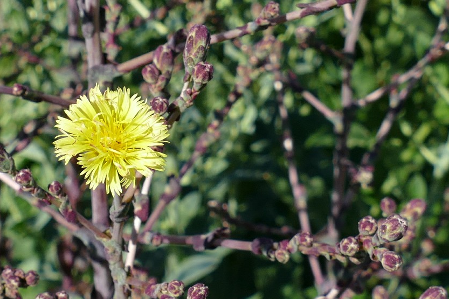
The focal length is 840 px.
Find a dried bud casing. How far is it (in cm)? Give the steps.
Pixel: (196, 46)
Edge pixels: (188, 74), (202, 25)
Apparent size = sqrt((202 - 188)**2 + (74 - 25)**2) = 51 px
Real size ~ 1.1 cm
Depth = focal length * real size / apparent size = 840 * 1.1 / 51 = 18.1 cm
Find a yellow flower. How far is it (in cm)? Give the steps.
Pixel: (112, 137)
Edge pixels: (57, 123), (165, 155)
Apparent size = sqrt((165 - 57)**2 + (155 - 123)**2) = 113 px
Real size ~ 2.4 cm
Depth = focal length * real size / apparent size = 840 * 2.4 / 113 = 17.8 cm
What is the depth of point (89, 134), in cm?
17.8
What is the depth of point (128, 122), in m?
0.181
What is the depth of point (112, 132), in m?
0.178
